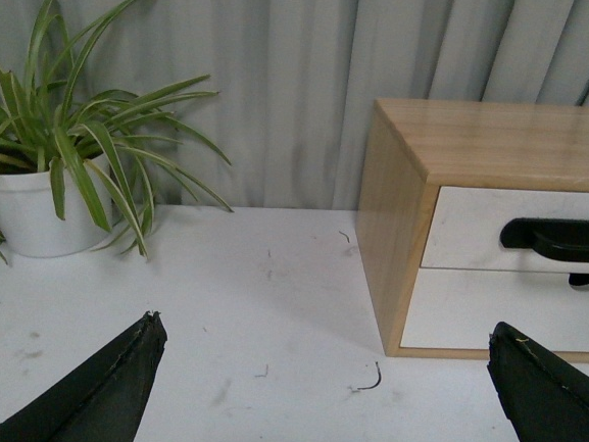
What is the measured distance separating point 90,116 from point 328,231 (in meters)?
0.388

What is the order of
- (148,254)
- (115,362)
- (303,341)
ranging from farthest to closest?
(148,254)
(303,341)
(115,362)

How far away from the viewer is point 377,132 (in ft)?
1.719

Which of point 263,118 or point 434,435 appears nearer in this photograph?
point 434,435

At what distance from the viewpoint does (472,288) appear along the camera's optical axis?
37.9cm

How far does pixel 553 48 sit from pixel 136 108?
0.575 metres

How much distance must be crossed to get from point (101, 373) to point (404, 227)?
33.7 centimetres

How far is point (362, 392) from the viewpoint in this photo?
0.391 meters

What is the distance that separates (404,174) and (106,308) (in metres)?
0.371

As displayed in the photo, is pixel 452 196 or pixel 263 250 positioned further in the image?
pixel 263 250

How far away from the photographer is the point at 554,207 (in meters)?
0.340

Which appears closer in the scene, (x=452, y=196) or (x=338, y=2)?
(x=452, y=196)

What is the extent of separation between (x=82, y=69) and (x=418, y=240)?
0.534m

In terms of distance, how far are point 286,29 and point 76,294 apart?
0.441 m

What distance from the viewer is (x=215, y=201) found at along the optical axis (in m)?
0.709

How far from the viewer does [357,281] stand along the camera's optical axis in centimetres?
54.8

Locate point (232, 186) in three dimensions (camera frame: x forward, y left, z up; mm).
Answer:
(698, 107, 59)

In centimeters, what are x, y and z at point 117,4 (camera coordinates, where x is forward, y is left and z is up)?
(54.5, 23.7, 29.1)

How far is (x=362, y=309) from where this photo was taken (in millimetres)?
499

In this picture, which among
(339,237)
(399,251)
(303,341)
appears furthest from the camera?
(339,237)

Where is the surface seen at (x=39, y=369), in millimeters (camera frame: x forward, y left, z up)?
(395, 256, -149)

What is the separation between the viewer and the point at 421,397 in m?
0.389

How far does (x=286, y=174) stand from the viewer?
686mm
